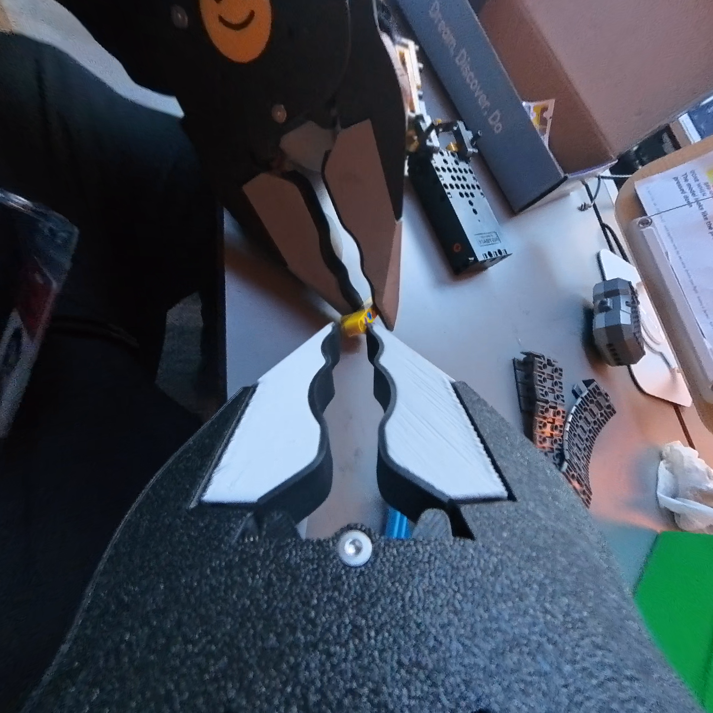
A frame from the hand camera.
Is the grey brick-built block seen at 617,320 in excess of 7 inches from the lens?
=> yep
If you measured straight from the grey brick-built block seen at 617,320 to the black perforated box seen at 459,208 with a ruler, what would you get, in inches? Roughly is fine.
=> 9 inches
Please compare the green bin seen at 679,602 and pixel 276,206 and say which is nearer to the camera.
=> pixel 276,206
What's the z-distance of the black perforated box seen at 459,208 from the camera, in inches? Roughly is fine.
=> 10 inches
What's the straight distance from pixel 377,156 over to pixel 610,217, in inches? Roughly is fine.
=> 25 inches
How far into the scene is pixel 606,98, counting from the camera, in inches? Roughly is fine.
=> 17 inches
